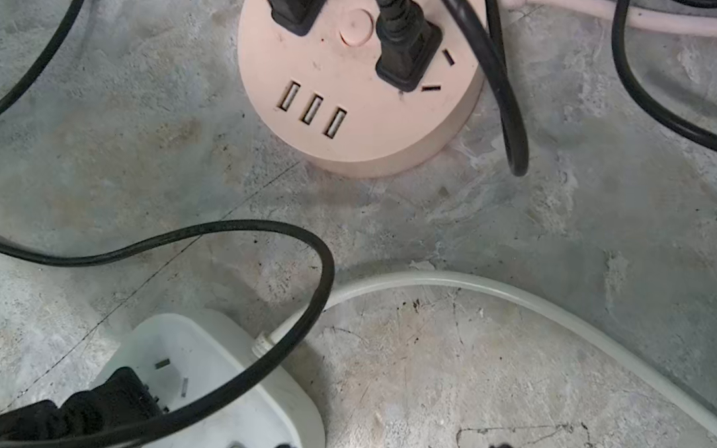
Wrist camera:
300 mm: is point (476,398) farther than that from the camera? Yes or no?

No

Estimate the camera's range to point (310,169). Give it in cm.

21.8 cm

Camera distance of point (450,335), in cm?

19.5 cm

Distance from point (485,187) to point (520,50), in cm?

6.1 cm

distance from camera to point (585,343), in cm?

18.2 cm

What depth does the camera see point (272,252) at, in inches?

8.6 in

